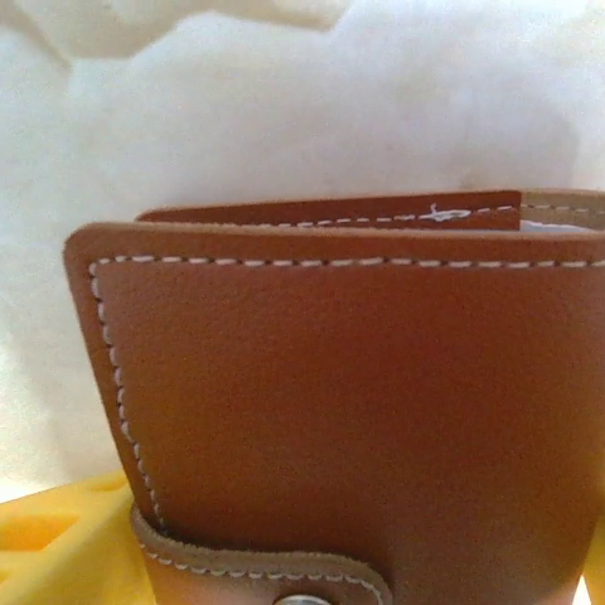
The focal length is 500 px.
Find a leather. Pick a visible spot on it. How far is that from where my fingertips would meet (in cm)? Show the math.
Where the fingertips would meet: at (379, 487), depth ≈ 9.4 cm
Leather: at (387, 383), depth ≈ 6.4 cm
Ahead = object depth − fingertip depth = 6.4 − 9.4 = -3.0 cm
Right of the fingertips ≈ 0.1 cm
Down from the fingertips ≈ -2.4 cm
Distance = √(ahead² + right² + down²) = √((-3.0)² + 0.1² + (-2.4)²) = 3.8 cm
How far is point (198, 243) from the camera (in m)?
0.058
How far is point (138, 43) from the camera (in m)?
0.064
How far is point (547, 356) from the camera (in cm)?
6.2
